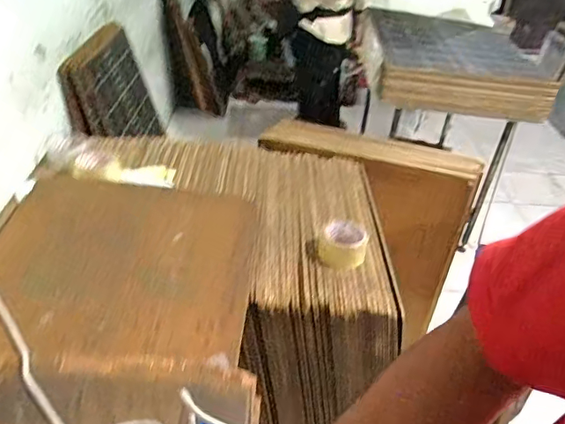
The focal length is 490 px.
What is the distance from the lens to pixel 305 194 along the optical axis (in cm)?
114.2

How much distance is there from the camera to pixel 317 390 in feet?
3.242

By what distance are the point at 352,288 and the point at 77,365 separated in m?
0.472

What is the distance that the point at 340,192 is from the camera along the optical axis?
1.182m

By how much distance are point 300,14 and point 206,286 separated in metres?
1.700

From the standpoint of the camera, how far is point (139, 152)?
128.5cm

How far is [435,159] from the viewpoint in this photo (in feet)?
4.467

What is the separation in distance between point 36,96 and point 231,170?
75.6cm

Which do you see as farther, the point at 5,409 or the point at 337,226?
the point at 337,226

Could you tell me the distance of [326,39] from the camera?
2.299 metres

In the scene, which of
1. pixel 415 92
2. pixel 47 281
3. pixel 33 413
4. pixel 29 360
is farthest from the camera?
pixel 415 92

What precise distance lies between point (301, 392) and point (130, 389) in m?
0.413

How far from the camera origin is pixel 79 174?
3.773ft

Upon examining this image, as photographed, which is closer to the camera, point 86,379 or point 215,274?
point 86,379

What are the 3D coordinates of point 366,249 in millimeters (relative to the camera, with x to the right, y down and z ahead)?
(172, 79, 985)

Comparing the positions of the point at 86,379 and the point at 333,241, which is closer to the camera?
the point at 86,379

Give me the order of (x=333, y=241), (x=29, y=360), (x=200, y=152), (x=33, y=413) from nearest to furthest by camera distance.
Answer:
1. (x=33, y=413)
2. (x=29, y=360)
3. (x=333, y=241)
4. (x=200, y=152)

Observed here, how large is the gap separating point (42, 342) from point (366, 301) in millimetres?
533

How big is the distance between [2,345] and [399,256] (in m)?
1.032

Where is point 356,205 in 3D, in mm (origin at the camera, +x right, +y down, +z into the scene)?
(178, -8, 1165)

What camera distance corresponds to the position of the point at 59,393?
684 millimetres

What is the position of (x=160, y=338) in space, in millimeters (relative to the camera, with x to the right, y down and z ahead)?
(-187, 199, 765)

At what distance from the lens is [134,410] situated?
2.162 feet
